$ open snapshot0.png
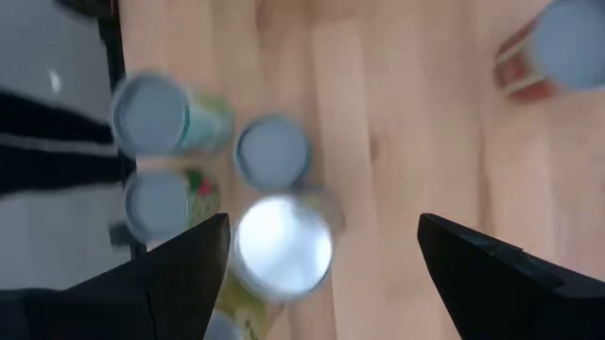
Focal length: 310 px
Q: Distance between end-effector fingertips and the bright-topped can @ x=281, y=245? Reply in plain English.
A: It measures 3.5 in.
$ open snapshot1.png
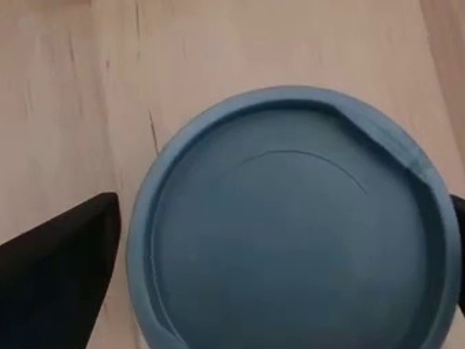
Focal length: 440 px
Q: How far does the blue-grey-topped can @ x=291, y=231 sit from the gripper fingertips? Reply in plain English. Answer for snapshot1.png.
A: Around 1.0 in, I'd say.
